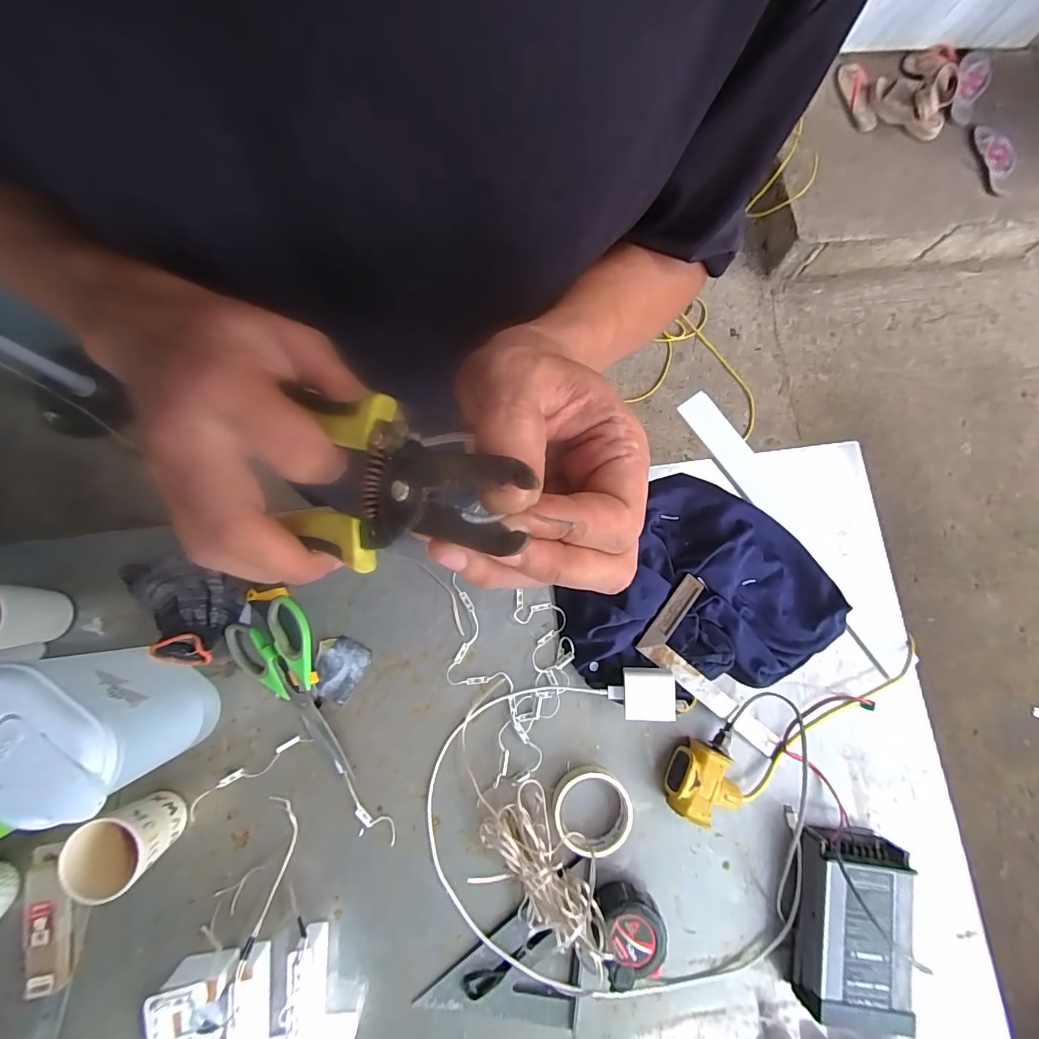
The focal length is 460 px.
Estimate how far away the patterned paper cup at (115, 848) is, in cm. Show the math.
Endpoints: (70, 899), (177, 793)
Actual size: about 15.4 cm
Size in pixels = sqrt((177 - 70)^2 + (899 - 793)^2) = 151 px
Distance = focal length * actual size / size in pixels = 460 * 15.4 / 151 = 46.9 cm
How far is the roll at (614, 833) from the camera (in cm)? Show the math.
Endpoints: (592, 767), (593, 860)
Actual size: about 10.8 cm
Size in pixels = sqrt((593 - 592)^2 + (860 - 767)^2) = 93 px
Distance = focal length * actual size / size in pixels = 460 * 10.8 / 93 = 53.4 cm
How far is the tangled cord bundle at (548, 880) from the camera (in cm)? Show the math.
Endpoints: (513, 798), (599, 972)
Actual size: about 21.4 cm
Size in pixels = sqrt((599 - 513)^2 + (972 - 798)^2) = 194 px
Distance = focal length * actual size / size in pixels = 460 * 21.4 / 194 = 50.7 cm
